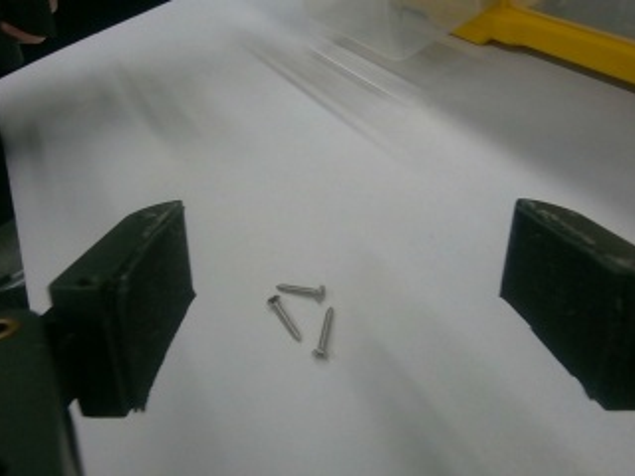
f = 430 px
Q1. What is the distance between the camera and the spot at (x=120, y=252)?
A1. Maybe 8.0 cm.

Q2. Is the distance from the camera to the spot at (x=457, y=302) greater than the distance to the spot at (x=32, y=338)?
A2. Yes

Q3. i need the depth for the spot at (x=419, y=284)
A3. It's roughly 18.8 cm from the lens.

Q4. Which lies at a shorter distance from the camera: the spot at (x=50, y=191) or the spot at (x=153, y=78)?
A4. The spot at (x=50, y=191) is the nearer one.

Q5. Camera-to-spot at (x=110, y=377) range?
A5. About 7.4 cm.

